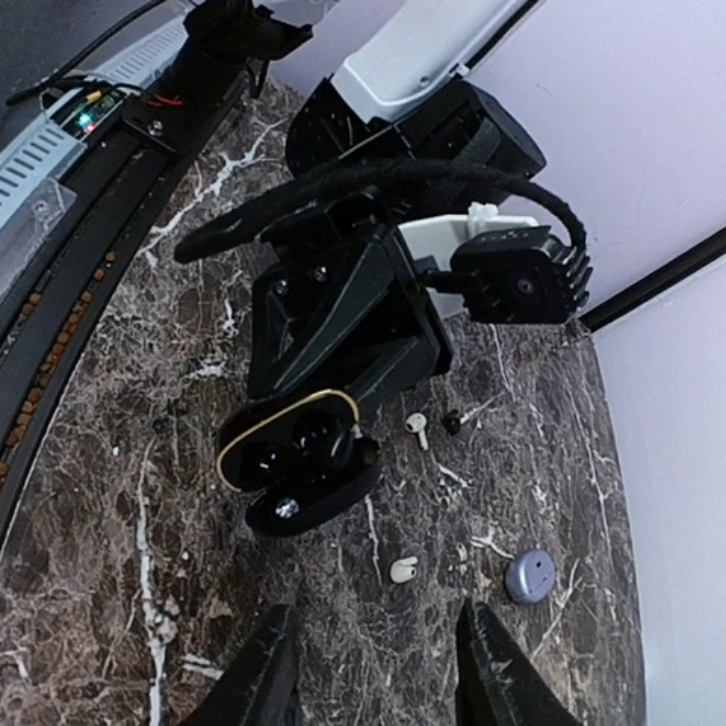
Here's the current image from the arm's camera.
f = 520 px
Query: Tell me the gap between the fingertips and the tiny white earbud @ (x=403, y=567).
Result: roughly 10.8 in
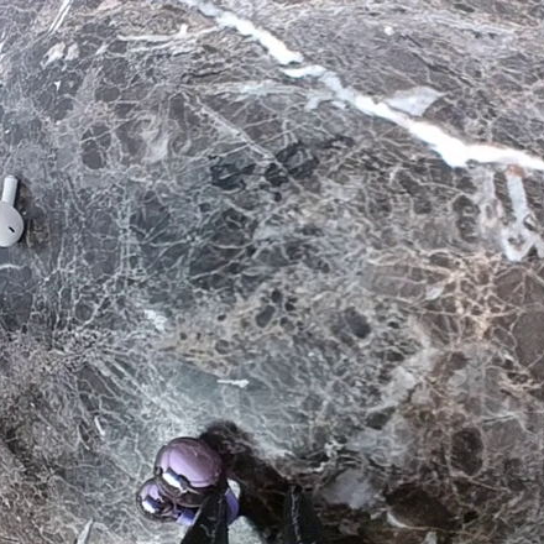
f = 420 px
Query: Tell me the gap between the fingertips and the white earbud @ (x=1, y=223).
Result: roughly 5.1 in
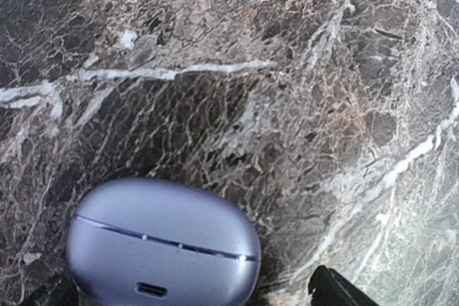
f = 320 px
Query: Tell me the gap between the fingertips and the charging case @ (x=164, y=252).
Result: roughly 0.7 in
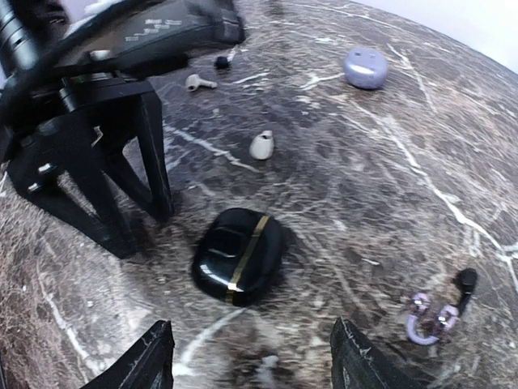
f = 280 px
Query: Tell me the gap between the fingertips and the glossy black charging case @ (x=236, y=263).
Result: roughly 1.7 in
